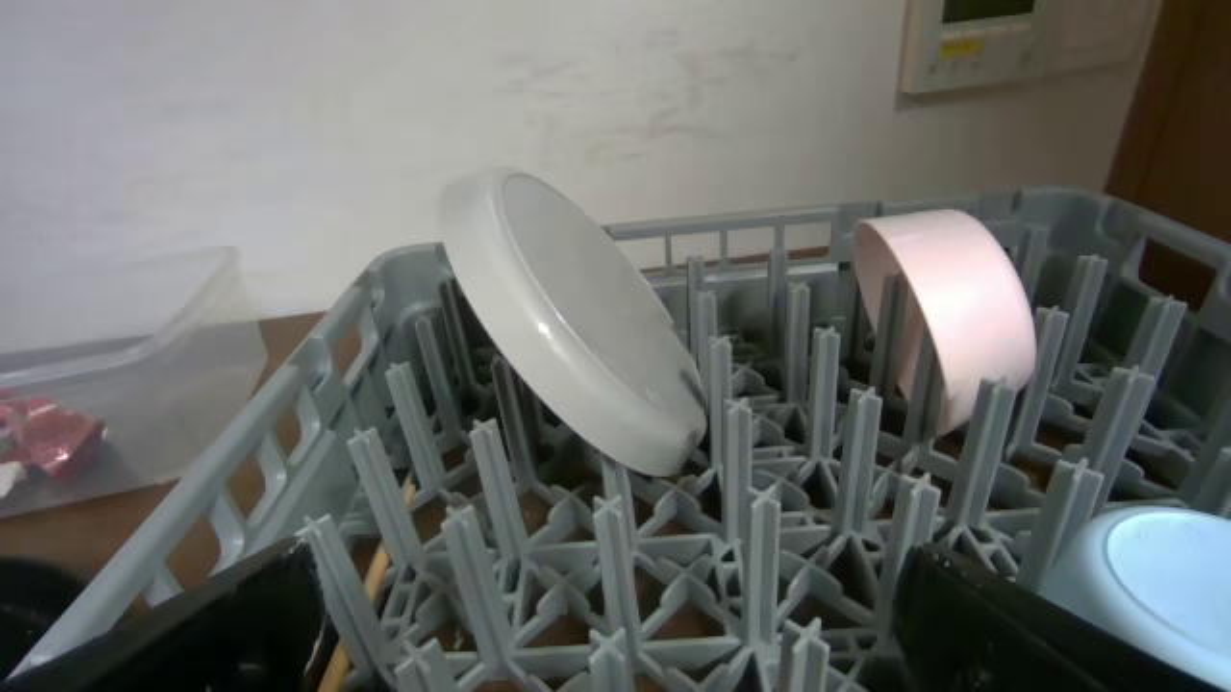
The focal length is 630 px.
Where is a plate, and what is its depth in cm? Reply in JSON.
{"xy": [576, 316], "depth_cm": 26.7}
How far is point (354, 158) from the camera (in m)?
0.56
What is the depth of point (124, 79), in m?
0.52
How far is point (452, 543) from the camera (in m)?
0.22
